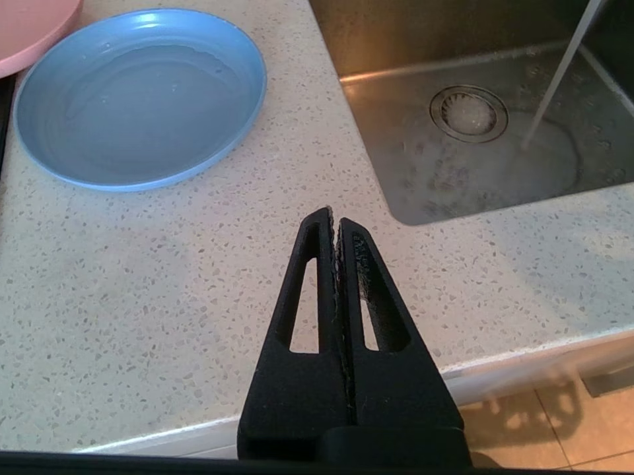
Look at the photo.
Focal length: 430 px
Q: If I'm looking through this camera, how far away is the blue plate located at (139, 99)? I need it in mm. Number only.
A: 372
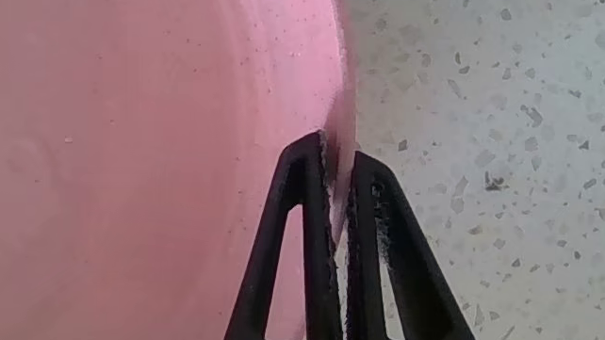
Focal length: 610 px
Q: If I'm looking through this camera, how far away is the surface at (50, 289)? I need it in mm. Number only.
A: 157
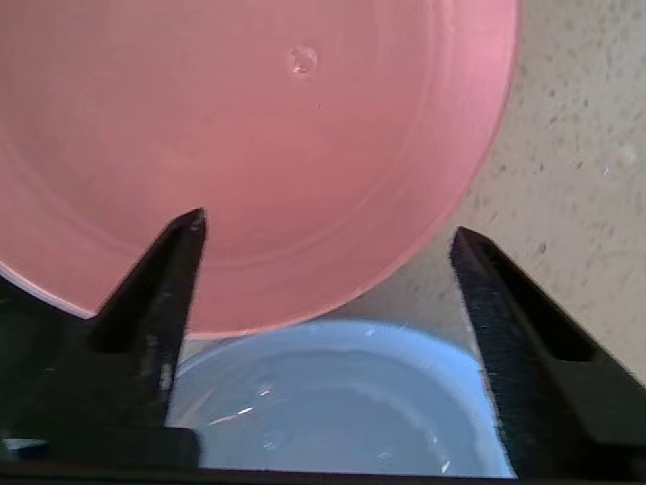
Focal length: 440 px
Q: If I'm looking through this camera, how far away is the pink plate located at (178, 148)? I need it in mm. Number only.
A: 160
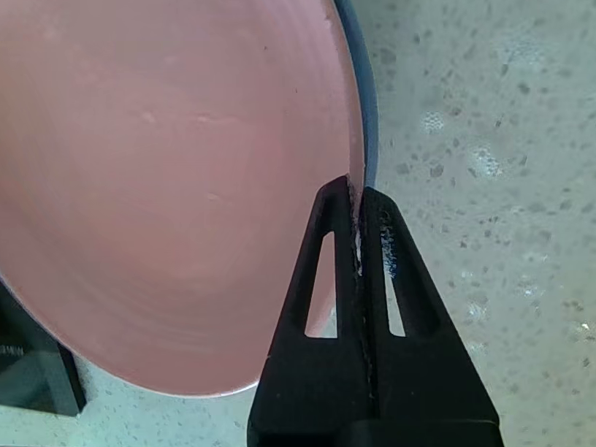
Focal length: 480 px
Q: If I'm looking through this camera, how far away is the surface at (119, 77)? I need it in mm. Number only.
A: 178
